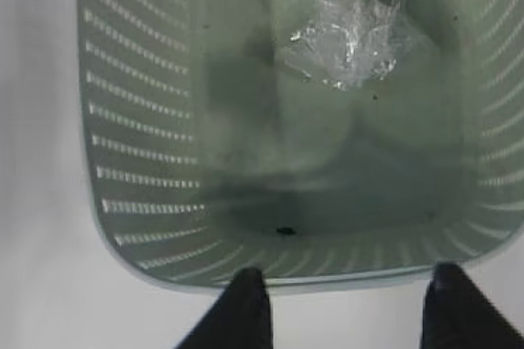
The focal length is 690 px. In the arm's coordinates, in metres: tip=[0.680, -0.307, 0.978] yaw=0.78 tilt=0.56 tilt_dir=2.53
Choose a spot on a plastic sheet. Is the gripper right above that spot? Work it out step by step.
Plastic sheet: at (344, 20)
Going straight down, the gripper lands at: (371, 258)
Gap right in the picture ≈ -0.013 m
Gap up in the picture ≈ 0.094 m
Picture right, in the arm's axes = (cos(yaw), sin(yaw)) = (cos(0.78), sin(0.78)) = (0.711, 0.703)
Picture up, in the arm's axes = (-sin(yaw), cos(yaw)) = (-0.703, 0.711)
Move = gap right * picture right + gap up * picture up = -0.013 * (0.711, 0.703) + 0.094 * (-0.703, 0.711) = (-0.075, 0.058) m
Goal = tip + move = (0.680, -0.307) + (-0.075, 0.058) = (0.605, -0.249) m
Length of the move = sqrt((-0.075)^2 + 0.058^2) = 0.095 m
Lined up (within 0.02 m)? 0.095 >= 0.02, so no
